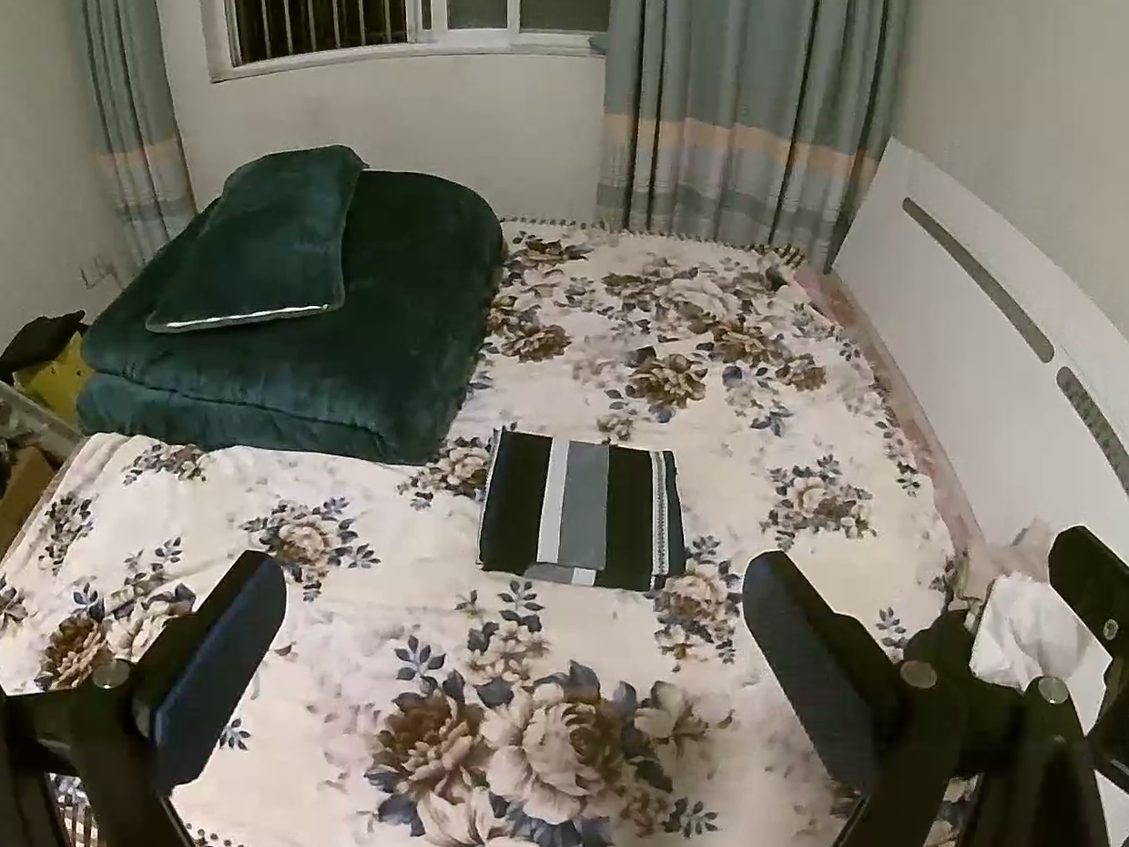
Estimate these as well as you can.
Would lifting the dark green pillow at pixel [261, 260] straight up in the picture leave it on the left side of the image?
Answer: Yes.
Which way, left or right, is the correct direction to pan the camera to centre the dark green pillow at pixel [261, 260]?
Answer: Left.
